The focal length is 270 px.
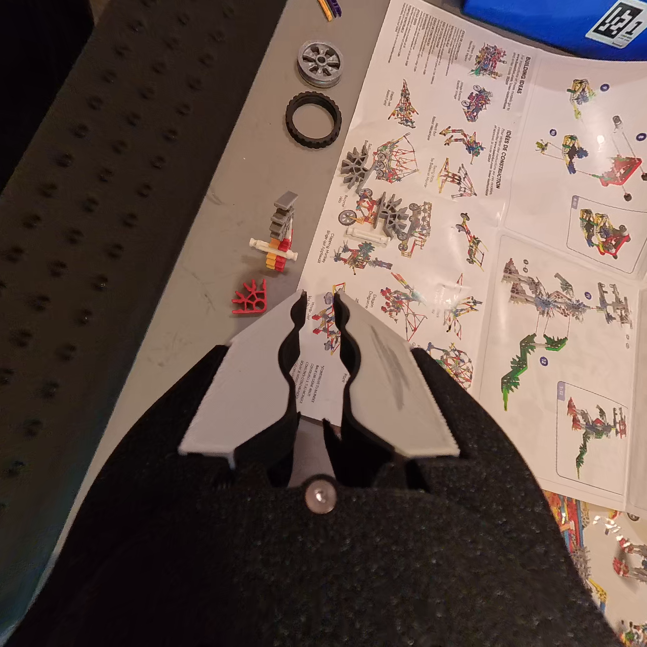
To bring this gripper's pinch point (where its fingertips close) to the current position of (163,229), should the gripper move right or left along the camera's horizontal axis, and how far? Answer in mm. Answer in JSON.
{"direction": "left", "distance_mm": 105}

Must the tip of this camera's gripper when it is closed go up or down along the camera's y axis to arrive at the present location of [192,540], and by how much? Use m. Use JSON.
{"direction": "down", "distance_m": 0.051}

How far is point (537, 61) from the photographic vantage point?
0.832 feet

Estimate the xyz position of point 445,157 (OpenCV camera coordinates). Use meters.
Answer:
(0.103, -0.140, 0.229)

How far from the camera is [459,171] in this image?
0.229 meters

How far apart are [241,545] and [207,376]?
0.159 feet

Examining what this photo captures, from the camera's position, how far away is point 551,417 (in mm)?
192

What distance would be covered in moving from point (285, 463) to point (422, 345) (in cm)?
12.6

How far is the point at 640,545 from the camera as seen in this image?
20.1 centimetres

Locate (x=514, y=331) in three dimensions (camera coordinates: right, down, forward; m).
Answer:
(0.146, 0.006, 0.207)

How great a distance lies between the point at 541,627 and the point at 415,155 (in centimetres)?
26.5

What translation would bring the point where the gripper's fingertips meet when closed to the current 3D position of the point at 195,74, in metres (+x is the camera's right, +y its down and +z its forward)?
(-0.089, -0.159, 0.037)

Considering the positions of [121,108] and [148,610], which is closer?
[148,610]

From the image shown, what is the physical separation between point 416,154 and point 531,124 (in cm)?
12.0

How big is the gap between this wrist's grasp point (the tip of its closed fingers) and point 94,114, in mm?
190

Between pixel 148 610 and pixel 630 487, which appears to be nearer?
pixel 148 610

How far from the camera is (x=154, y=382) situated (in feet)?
0.586

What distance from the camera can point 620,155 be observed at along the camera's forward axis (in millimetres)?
245

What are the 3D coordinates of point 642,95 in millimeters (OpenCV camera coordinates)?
(282, -201, 240)

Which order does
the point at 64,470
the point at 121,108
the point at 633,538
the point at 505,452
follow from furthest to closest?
the point at 633,538
the point at 121,108
the point at 64,470
the point at 505,452

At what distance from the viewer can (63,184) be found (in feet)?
0.544

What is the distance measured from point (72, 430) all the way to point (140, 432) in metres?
0.136

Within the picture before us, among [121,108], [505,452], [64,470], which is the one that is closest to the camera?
[505,452]

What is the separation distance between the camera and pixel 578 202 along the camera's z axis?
244mm

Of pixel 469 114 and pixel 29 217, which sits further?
pixel 469 114

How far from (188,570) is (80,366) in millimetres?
166

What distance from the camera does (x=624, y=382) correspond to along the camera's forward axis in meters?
0.215
